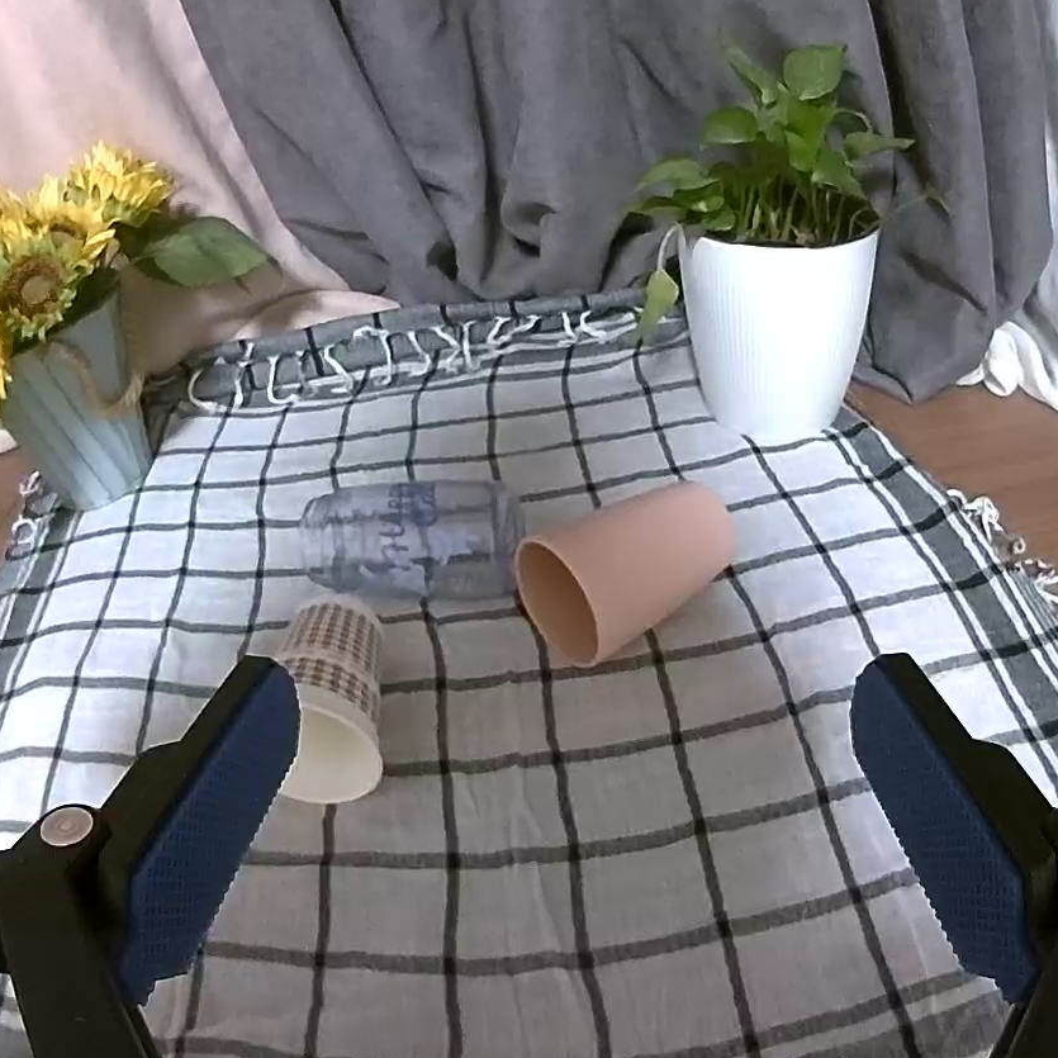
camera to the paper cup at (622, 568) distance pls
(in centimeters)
The depth is 38.1cm.
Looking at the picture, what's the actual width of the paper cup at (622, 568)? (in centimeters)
Roughly 6.6cm.
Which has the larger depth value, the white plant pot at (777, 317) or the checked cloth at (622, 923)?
That's the white plant pot.
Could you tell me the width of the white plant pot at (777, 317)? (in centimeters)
Around 12.0cm across.
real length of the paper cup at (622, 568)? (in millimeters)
It comes to about 124mm.
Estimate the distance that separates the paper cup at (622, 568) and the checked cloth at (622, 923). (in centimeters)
Around 17.0cm, point to point.
